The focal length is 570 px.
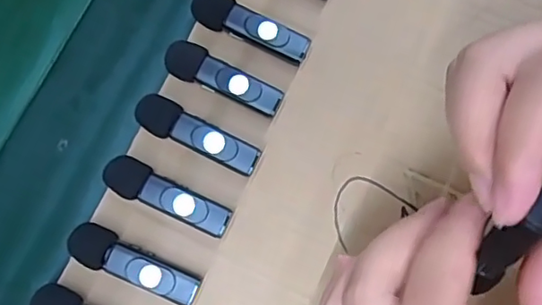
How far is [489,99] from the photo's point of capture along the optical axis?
0.18 m

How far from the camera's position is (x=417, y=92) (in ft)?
0.96

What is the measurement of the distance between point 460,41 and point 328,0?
7.4cm

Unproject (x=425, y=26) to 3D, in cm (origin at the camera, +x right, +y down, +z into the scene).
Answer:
(8.3, -6.8, 30.2)

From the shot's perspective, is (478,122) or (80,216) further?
(80,216)

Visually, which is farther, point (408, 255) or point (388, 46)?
point (388, 46)

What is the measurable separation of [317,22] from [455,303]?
0.18 m

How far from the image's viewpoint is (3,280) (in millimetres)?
288

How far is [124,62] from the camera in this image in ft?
1.00

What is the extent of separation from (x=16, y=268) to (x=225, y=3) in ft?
0.56

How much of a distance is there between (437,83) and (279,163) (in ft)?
0.30

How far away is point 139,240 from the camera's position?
288 millimetres

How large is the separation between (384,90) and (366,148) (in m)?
0.03

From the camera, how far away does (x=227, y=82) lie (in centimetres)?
28.5

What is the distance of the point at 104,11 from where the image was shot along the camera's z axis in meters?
0.32

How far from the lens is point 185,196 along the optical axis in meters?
0.28

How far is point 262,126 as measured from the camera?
29.5cm

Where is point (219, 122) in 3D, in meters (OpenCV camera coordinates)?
(-0.026, -0.016, 0.297)

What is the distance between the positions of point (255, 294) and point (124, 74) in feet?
0.44

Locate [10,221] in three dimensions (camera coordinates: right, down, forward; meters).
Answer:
(-0.132, 0.035, 0.296)

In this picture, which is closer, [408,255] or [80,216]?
[408,255]
